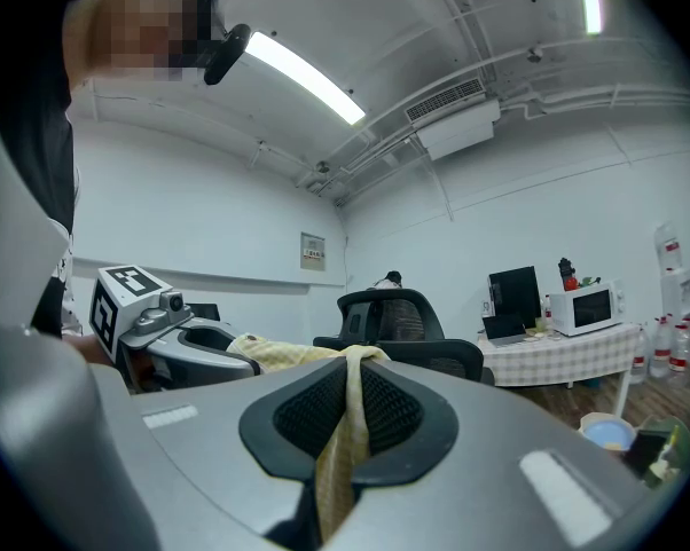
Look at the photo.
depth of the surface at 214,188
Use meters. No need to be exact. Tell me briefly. Estimated at 1.7 meters.
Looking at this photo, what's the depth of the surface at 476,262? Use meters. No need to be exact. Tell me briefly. Around 1.7 meters.
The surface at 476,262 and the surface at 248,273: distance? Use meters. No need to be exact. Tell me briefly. The distance is about 2.6 meters.
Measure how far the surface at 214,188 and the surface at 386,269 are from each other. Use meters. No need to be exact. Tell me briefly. It's about 2.5 meters.
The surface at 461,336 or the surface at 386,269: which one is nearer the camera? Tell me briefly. It's the surface at 461,336.
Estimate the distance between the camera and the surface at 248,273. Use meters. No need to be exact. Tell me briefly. About 1.9 meters from the camera.
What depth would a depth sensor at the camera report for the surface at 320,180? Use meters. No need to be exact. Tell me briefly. 2.6 meters.
